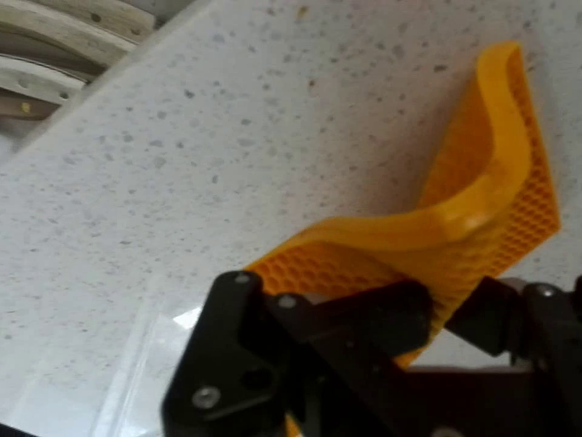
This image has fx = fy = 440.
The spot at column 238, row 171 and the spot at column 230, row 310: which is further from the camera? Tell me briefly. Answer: The farther one is the spot at column 238, row 171.
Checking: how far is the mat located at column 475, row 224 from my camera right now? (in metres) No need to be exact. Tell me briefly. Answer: Estimated at 0.13 m.
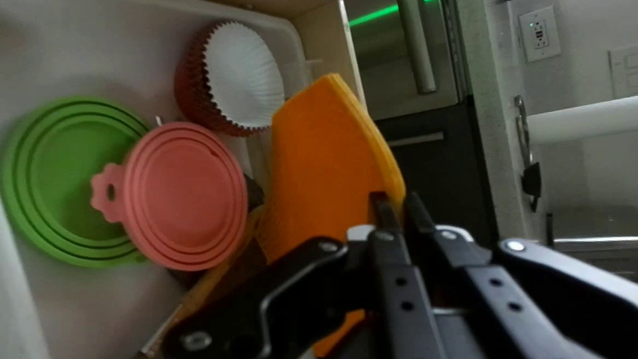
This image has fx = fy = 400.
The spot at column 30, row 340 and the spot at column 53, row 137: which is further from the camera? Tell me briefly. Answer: The farther one is the spot at column 53, row 137.
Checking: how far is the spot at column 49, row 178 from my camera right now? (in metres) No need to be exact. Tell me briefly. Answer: Estimated at 0.19 m.
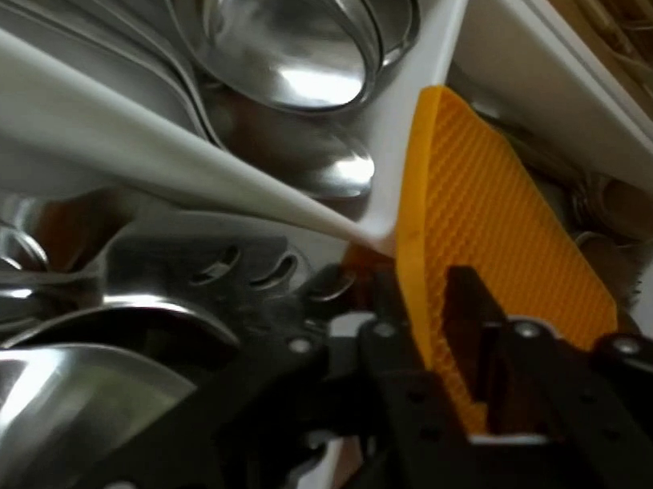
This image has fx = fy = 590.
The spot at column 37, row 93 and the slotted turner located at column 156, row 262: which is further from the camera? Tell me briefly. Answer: The farther one is the slotted turner located at column 156, row 262.
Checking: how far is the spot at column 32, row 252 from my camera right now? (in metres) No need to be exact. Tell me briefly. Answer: Estimated at 0.15 m.
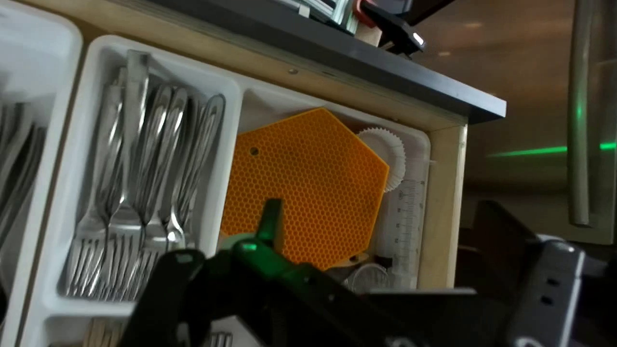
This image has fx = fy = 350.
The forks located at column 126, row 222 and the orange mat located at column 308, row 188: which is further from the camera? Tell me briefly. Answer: The farther one is the orange mat.
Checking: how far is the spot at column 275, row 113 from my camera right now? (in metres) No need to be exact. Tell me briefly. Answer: Estimated at 0.38 m.
